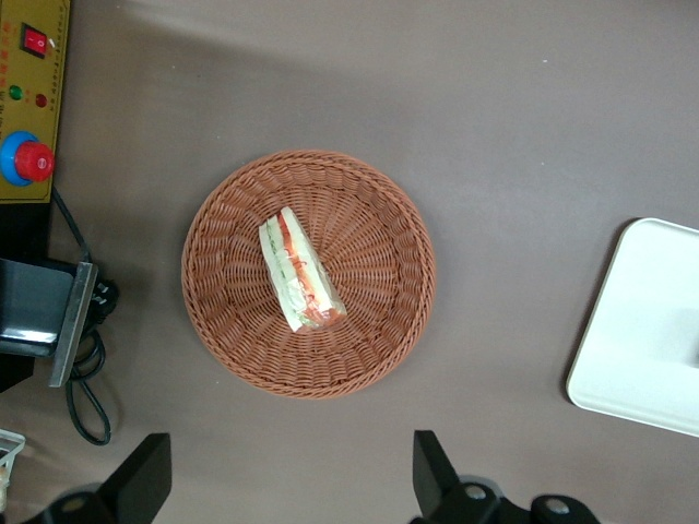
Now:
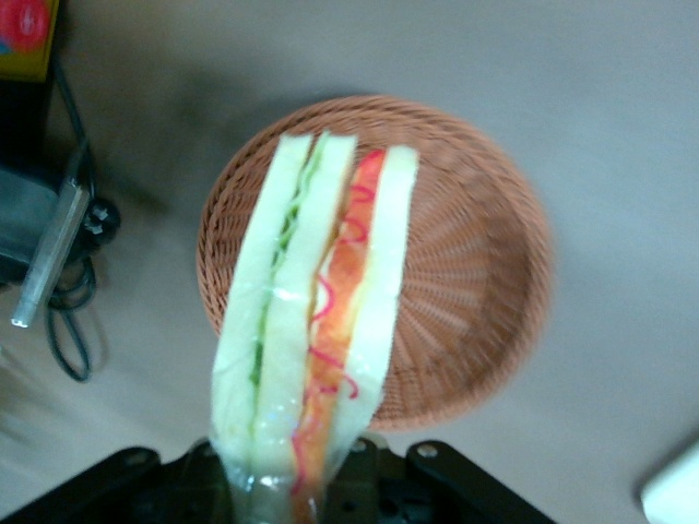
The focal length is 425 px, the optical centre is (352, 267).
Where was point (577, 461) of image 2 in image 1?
[511, 379]
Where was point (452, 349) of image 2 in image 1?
[388, 314]
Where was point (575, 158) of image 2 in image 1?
[421, 160]
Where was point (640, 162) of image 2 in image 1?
[461, 152]
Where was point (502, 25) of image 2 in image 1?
[348, 94]
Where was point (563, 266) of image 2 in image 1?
[442, 233]
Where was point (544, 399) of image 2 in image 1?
[468, 335]
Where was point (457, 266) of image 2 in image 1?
[370, 252]
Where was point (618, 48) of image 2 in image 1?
[420, 91]
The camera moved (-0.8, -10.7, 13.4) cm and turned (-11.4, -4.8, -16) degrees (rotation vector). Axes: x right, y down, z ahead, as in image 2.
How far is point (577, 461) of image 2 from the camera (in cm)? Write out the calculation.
Match in image 1: (511, 379)
Lens distortion: small
With the camera's turn undone = (511, 379) rotated by (11.4, 4.8, 16) degrees = (519, 339)
Disparity in y = 339 − 461 = -122 px
Pixels from centre = 339 − 267 = 72 px
Depth = (focal length × move down − pixels from centre × move ahead) / disparity = (425 × (-10.7) − 72 × 13.4) / (-122) = (-4547.5 − 964.8) / (-122) = -5512.3 / (-122) = 45.2 cm
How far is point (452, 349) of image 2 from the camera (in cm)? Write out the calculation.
Match in image 1: (388, 314)
Lens distortion: small
With the camera's turn undone = (388, 314) rotated by (11.4, 4.8, 16) degrees = (421, 243)
Disparity in y = 243 − 349 = -106 px
Pixels from centre = 243 − 267 = -24 px
Depth = (focal length × move down − pixels from centre × move ahead) / disparity = (425 × (-10.7) − (-24) × 13.4) / (-106) = (-4547.5 − (-321.6)) / (-106) = -4225.9 / (-106) = 39.9 cm
